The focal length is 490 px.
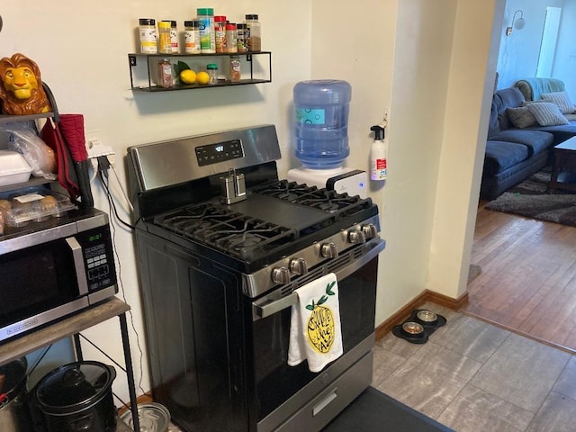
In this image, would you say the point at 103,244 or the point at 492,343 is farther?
the point at 492,343

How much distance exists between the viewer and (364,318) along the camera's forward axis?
2008 mm

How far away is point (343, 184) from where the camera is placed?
2143mm

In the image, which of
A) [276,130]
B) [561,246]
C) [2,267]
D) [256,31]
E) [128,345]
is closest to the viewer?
[2,267]

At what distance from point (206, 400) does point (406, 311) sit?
4.55 ft

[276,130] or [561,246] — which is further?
[561,246]

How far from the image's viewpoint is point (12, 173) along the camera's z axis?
1.33 metres

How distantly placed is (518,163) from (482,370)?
327 centimetres

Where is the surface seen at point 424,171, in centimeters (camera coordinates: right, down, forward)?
(71, -23, 257)

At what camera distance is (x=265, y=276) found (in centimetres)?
146

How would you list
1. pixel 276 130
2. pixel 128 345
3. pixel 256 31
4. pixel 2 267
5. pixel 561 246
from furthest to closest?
pixel 561 246 → pixel 276 130 → pixel 256 31 → pixel 128 345 → pixel 2 267

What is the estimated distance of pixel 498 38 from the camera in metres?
2.42

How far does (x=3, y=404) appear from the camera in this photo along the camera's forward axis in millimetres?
1495

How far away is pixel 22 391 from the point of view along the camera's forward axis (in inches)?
62.2

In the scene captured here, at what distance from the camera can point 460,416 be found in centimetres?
206

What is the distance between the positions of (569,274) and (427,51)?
1.96m

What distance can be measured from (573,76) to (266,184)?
23.7 ft

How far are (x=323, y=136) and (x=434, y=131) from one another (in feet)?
2.01

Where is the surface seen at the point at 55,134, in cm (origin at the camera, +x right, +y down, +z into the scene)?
(-67, -23, 141)

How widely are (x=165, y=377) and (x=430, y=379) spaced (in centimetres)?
121

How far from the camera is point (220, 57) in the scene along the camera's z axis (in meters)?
2.00

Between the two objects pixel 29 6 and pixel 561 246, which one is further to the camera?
pixel 561 246

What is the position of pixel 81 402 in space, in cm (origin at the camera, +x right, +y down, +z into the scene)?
(-64, 58, 153)
